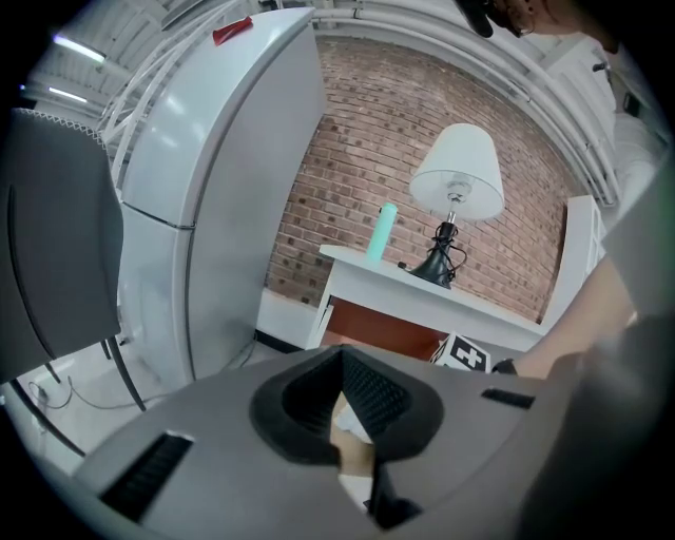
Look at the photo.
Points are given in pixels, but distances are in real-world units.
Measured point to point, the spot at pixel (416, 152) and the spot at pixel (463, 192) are 0.707 m apart.
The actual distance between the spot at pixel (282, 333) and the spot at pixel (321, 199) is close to 0.817 m.
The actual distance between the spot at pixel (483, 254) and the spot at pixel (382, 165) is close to 0.800 m.
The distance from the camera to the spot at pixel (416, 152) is 0.721 m.
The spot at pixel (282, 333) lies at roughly 0.912 m from the camera.
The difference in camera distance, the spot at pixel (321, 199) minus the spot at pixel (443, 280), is 0.497 m.
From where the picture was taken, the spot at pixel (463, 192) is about 0.251 m away.
